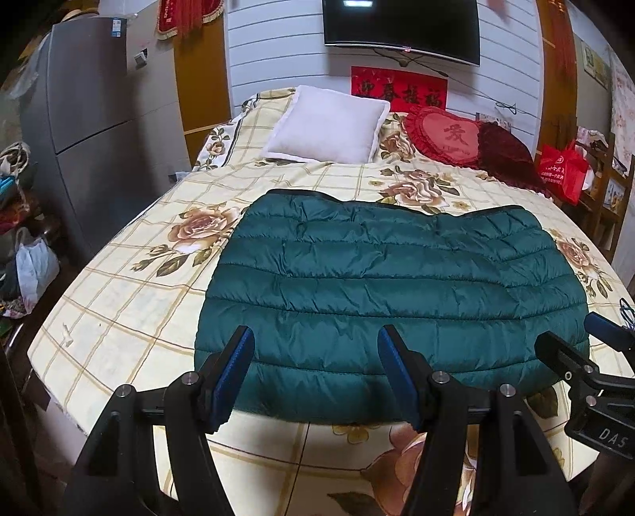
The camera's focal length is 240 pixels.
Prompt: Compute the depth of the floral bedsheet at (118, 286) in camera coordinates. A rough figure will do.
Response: 34 cm.

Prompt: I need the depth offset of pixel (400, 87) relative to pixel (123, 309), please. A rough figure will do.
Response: 61 cm.

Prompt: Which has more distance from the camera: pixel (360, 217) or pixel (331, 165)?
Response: Pixel (331, 165).

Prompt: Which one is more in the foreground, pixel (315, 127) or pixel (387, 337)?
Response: Pixel (387, 337).

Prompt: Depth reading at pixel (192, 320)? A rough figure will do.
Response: 28 cm.

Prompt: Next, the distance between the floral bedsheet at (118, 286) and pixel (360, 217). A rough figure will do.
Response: 43 cm.

